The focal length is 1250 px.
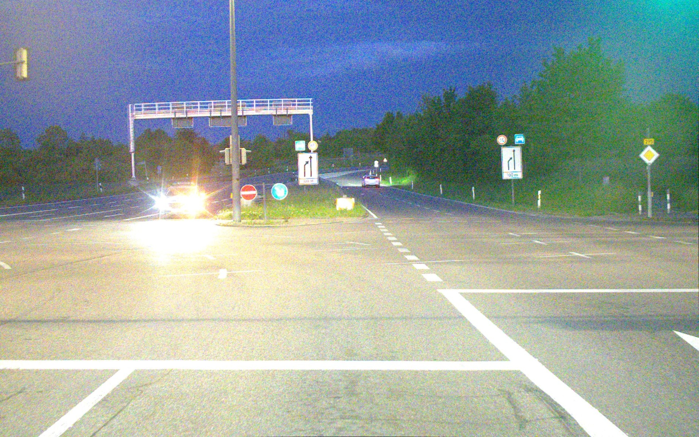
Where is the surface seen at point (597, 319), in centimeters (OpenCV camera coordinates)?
(292, 122, 1451)

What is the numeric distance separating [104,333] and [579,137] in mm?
63884

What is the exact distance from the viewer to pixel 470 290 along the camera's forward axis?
18433 millimetres

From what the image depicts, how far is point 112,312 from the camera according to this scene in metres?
15.3

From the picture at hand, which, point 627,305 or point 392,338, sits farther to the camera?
point 627,305

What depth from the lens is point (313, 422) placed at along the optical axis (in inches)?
325

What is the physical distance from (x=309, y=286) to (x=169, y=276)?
11.1ft

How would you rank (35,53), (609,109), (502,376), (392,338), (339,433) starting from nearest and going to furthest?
(339,433), (502,376), (392,338), (35,53), (609,109)

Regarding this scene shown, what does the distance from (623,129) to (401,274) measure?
5355cm

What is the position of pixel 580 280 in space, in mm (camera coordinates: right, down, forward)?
(3835, 1082, 20550)

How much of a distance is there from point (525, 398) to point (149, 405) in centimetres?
269

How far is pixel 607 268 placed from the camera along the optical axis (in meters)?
23.3

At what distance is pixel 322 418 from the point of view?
831cm

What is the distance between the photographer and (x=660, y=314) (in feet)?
49.8

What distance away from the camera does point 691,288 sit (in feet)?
60.9

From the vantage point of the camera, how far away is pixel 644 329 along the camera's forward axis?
44.5ft

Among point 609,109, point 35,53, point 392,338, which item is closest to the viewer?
point 392,338

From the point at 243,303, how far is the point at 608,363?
6471 mm

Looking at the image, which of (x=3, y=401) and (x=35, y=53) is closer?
(x=3, y=401)

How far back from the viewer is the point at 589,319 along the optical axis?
14549mm

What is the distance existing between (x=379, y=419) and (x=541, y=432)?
1.09m

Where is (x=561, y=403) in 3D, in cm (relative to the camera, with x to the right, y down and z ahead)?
(151, 132, 878)

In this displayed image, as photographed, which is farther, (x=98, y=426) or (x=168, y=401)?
(x=168, y=401)
